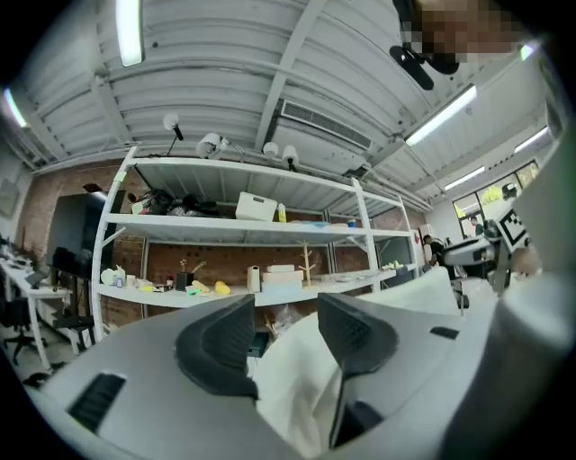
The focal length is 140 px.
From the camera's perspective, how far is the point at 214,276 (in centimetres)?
114.8

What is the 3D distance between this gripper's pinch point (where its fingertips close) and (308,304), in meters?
1.50

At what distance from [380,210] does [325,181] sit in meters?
1.23

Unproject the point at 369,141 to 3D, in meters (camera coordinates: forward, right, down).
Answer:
(1.442, 1.072, -1.164)

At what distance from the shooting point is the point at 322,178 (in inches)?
78.70

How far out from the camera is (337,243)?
5.506 feet

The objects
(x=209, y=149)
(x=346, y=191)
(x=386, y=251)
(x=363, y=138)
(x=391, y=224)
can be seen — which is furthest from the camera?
(x=391, y=224)

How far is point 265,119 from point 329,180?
1286mm

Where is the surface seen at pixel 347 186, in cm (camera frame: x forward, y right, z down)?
(116.5, 55.5, -40.2)

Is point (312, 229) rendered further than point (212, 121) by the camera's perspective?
No

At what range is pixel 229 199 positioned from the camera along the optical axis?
4.172 ft

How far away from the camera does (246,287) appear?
3.326ft

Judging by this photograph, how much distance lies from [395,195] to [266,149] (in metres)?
2.96

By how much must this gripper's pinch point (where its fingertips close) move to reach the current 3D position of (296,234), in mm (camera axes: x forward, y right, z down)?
(823, 53, -24)

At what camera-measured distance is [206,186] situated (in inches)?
40.20

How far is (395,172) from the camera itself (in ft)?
7.67

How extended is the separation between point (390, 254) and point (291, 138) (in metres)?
2.08

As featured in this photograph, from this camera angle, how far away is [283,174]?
0.94 metres

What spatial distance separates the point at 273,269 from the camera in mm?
793

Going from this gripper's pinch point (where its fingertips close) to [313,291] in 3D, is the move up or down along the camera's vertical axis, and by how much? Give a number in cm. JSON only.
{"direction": "down", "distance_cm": 31.3}

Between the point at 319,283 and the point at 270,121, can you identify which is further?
the point at 270,121

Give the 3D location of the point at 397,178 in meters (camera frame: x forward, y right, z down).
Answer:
(2.553, 2.553, -1.204)

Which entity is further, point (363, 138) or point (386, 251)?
point (386, 251)

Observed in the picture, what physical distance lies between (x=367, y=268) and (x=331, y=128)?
1952mm

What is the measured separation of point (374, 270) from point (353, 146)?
155.9 centimetres

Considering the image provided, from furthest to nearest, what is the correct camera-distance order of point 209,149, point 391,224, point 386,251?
1. point 391,224
2. point 386,251
3. point 209,149

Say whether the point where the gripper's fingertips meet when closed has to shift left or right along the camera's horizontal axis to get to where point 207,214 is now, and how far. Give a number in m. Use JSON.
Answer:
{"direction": "left", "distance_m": 0.474}
